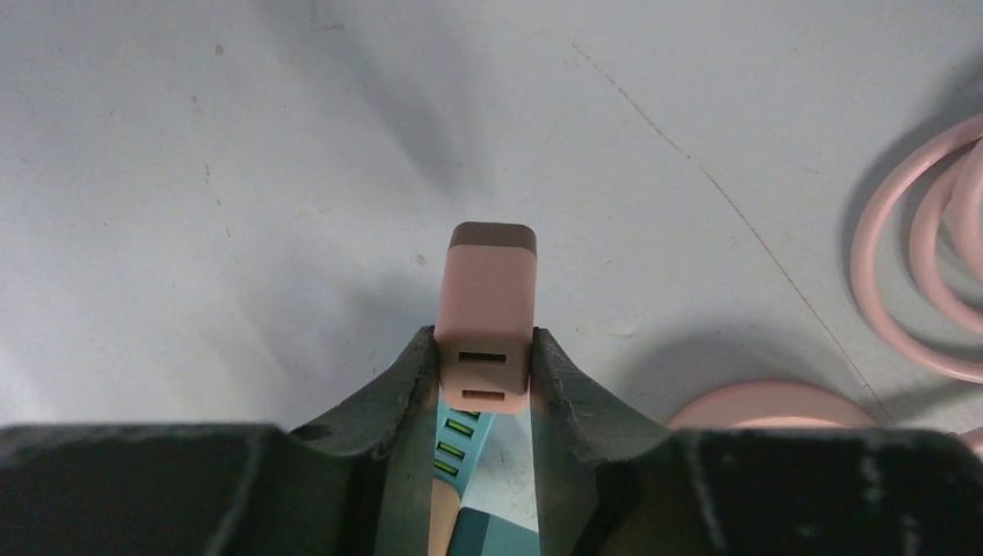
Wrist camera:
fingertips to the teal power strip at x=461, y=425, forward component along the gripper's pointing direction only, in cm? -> 0.5
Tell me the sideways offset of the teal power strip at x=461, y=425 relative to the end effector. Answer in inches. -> left by 0.5
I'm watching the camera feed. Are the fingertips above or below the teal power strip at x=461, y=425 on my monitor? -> above
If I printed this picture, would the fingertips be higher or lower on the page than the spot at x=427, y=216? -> lower
